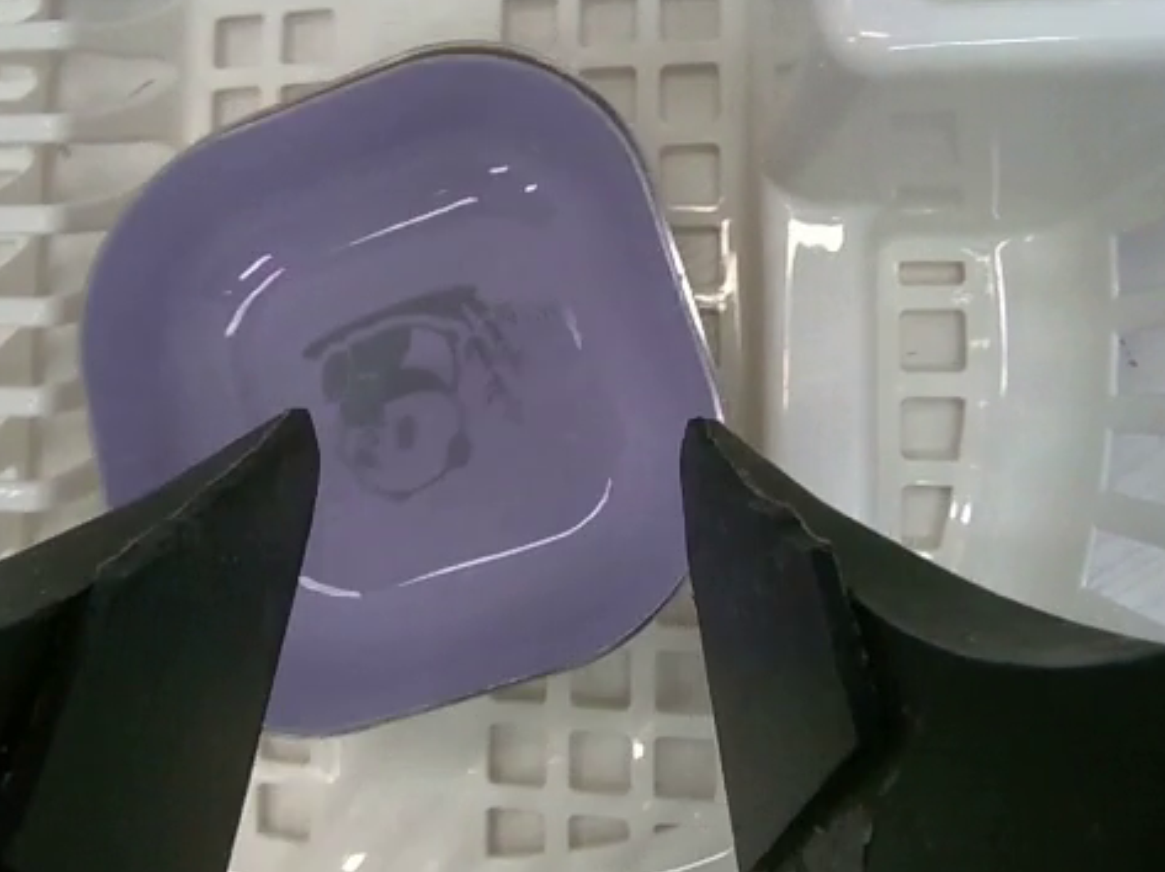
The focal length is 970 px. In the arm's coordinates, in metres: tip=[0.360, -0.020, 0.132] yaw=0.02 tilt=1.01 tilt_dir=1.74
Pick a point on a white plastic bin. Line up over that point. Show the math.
White plastic bin: at (814, 348)
Spot straight below the gripper: (598, 442)
Offset right in the image ≈ 0.051 m
Offset up in the image ≈ 0.022 m
Image right, in the arm's axes = (cos(yaw), sin(yaw)) = (cos(0.02), sin(0.02)) = (1.000, 0.020)
Image up, in the arm's axes = (-sin(yaw), cos(yaw)) = (-0.020, 1.000)
Move = offset right * image right + offset up * image up = 0.051 * (1.000, 0.020) + 0.022 * (-0.020, 1.000) = (0.051, 0.023) m
New position = tip + move = (0.360, -0.020) + (0.051, 0.023) = (0.411, 0.003) m
Length of the move = sqrt(0.051^2 + 0.023^2) = 0.056 m
Lined up before the move (within 0.02 m)? 0.056 >= 0.02, so no
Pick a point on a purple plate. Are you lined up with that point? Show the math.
Purple plate: at (395, 375)
Spot straight below the gripper: (598, 442)
Offset right in the image ≈ -0.055 m
Offset up in the image ≈ 0.017 m
Image right, in the arm's axes = (cos(yaw), sin(yaw)) = (cos(0.02), sin(0.02)) = (1.000, 0.020)
Image up, in the arm's axes = (-sin(yaw), cos(yaw)) = (-0.020, 1.000)
Move = offset right * image right + offset up * image up = -0.055 * (1.000, 0.020) + 0.017 * (-0.020, 1.000) = (-0.055, 0.016) m
New position = tip + move = (0.360, -0.020) + (-0.055, 0.016) = (0.305, -0.004) m
Length of the move = sqrt((-0.055)^2 + 0.016^2) = 0.057 m
Lined up (within 0.02 m)? 0.057 >= 0.02, so no
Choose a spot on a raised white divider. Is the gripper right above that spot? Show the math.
Raised white divider: at (1030, 25)
Spot straight below the gripper: (598, 442)
Offset right in the image ≈ 0.081 m
Offset up in the image ≈ 0.064 m
Image right, in the arm's axes = (cos(yaw), sin(yaw)) = (cos(0.02), sin(0.02)) = (1.000, 0.020)
Image up, in the arm's axes = (-sin(yaw), cos(yaw)) = (-0.020, 1.000)
Move = offset right * image right + offset up * image up = 0.081 * (1.000, 0.020) + 0.064 * (-0.020, 1.000) = (0.080, 0.066) m
New position = tip + move = (0.360, -0.020) + (0.080, 0.066) = (0.440, 0.046) m
Length of the move = sqrt(0.080^2 + 0.066^2) = 0.104 m
Lined up (within 0.02 m)? 0.104 >= 0.02, so no
